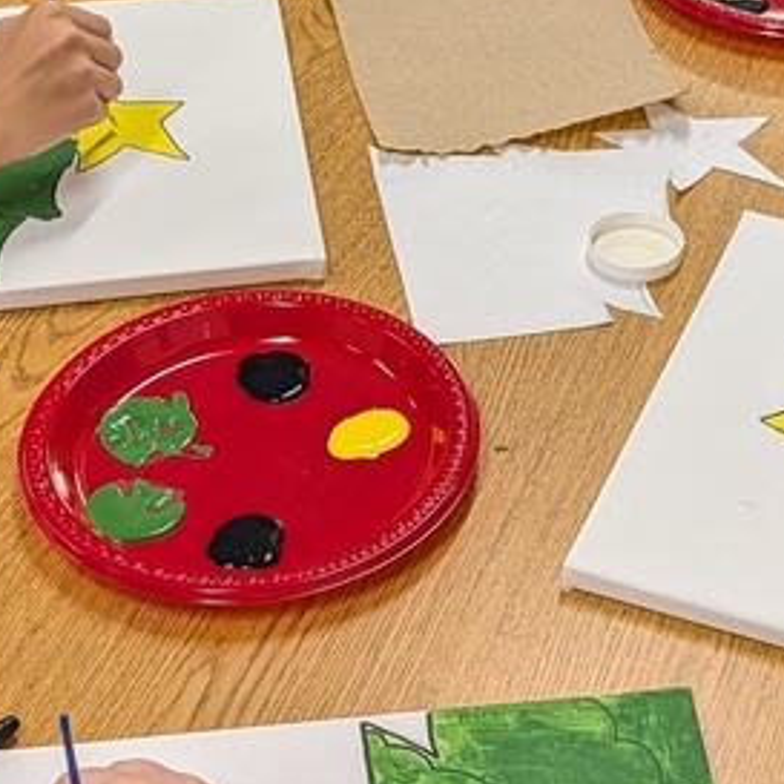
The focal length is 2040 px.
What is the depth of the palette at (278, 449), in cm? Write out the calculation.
Endpoints: (16, 452), (479, 449)
True span ~ 23.3 cm
Span in pixels = sqrt((479 - 16)**2 + (452 - 449)**2) = 463 px
Distance = focal length * true span / span in pixels = 2040 * 23.3 / 463 = 102.7 cm
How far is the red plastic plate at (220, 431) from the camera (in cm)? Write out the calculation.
Endpoints: (16, 451), (481, 448)
True span ~ 23.4 cm
Span in pixels = sqrt((481 - 16)**2 + (451 - 448)**2) = 465 px
Distance = focal length * true span / span in pixels = 2040 * 23.4 / 465 = 102.7 cm
